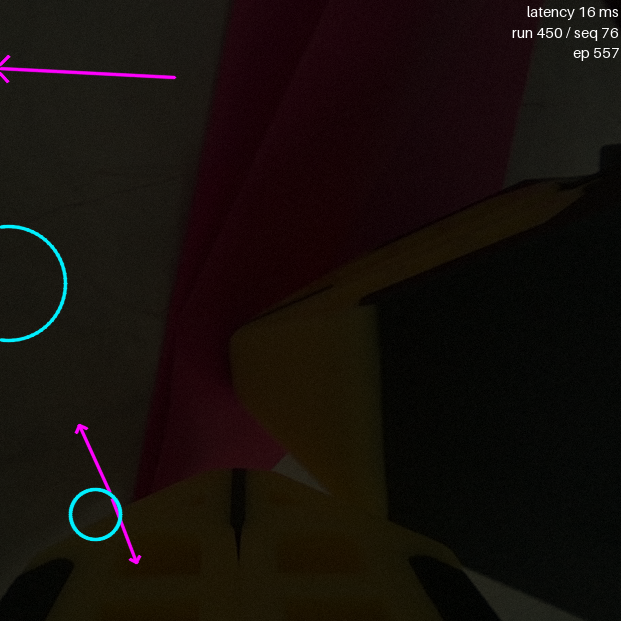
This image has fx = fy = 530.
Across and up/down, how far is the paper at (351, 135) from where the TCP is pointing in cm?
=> Just 2.4 centimetres to the right and 5.4 centimetres up.
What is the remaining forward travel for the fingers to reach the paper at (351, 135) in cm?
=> About 4.7 centimetres, forward only.
